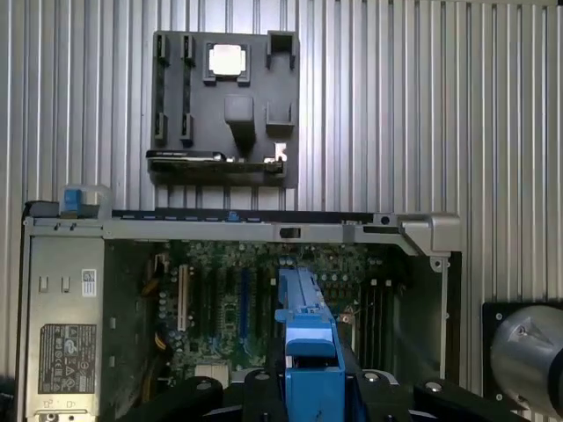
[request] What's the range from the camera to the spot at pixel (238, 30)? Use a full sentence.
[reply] Along the camera's viewing axis, the spot at pixel (238, 30) is 494 millimetres out.
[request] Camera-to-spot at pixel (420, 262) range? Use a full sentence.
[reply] The camera's distance to the spot at pixel (420, 262) comes out to 399 millimetres.
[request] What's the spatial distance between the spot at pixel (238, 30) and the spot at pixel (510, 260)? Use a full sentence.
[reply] The direct distance between the spot at pixel (238, 30) and the spot at pixel (510, 260) works out to 526 millimetres.
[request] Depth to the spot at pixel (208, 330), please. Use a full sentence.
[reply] The camera's distance to the spot at pixel (208, 330) comes out to 470 millimetres.
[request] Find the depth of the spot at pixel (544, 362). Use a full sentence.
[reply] From the lens, the spot at pixel (544, 362) is about 439 millimetres away.
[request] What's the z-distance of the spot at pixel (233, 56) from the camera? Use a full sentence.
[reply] The spot at pixel (233, 56) is at a depth of 471 millimetres.
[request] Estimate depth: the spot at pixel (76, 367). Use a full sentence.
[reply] By my estimate, the spot at pixel (76, 367) is 318 millimetres from the camera.
